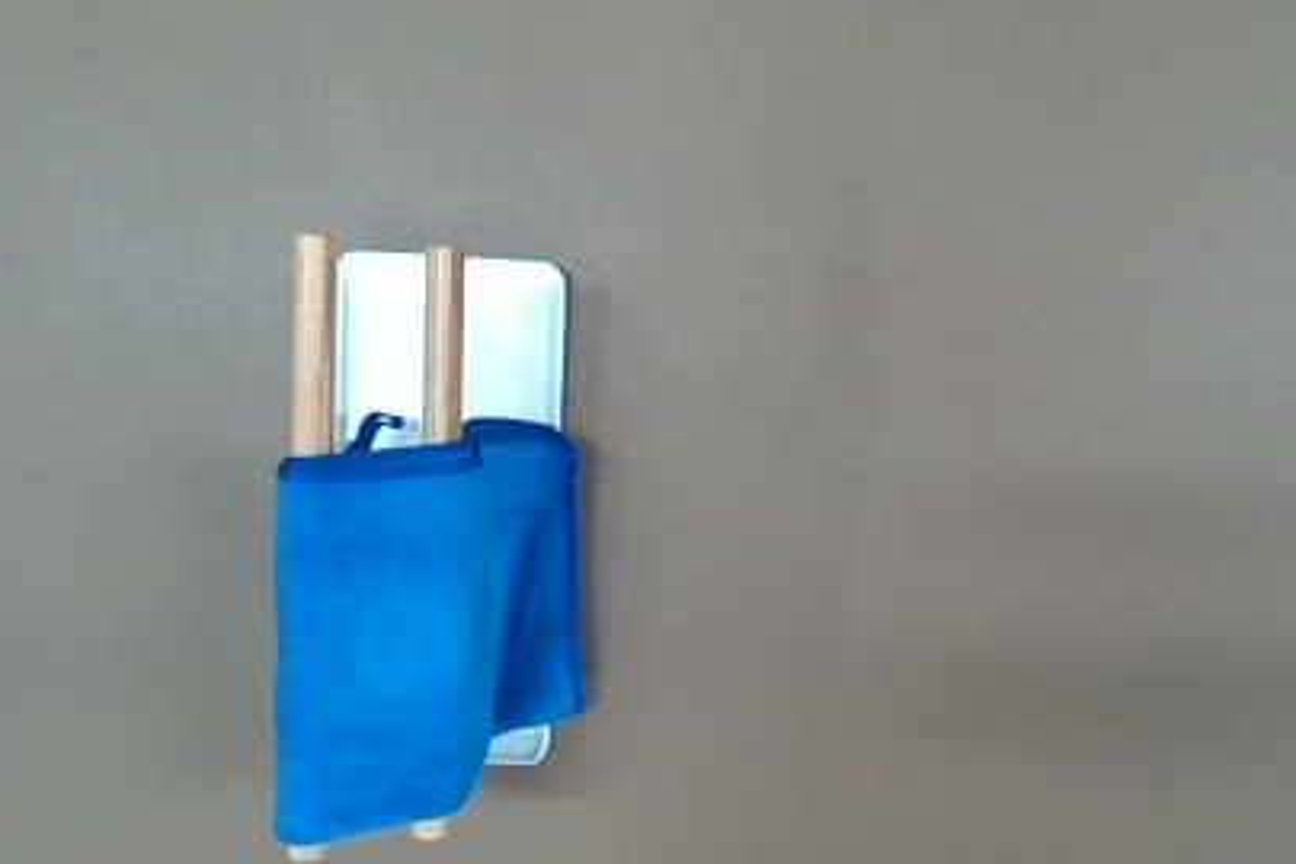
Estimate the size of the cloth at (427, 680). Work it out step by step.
True size ≈ 15.1 cm
Endpoints: (427, 446), (427, 817)
Size in the image = 817 - 446 = 371 px
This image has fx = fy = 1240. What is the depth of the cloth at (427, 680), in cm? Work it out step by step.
Distance = focal length · true size / size in the image = 1240 · 15.1 / 371 = 50.5 cm
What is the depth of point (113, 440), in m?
0.588
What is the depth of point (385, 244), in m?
0.579
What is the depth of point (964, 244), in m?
0.582
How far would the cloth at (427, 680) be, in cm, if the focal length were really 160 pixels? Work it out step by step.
Distance = focal length · true size / size in the image = 160 · 15.1 / 371 = 6.5 cm
